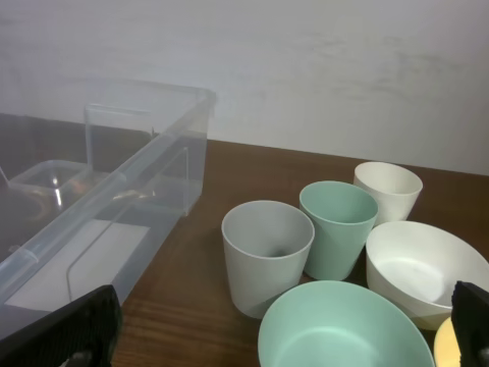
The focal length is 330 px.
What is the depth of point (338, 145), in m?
0.620
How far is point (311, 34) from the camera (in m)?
0.532
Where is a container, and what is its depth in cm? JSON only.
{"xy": [80, 158], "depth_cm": 48.3}
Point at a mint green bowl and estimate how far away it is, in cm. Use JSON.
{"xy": [332, 325], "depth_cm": 27.8}
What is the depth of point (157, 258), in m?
0.343
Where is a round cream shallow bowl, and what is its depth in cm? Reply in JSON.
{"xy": [420, 259], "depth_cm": 36.7}
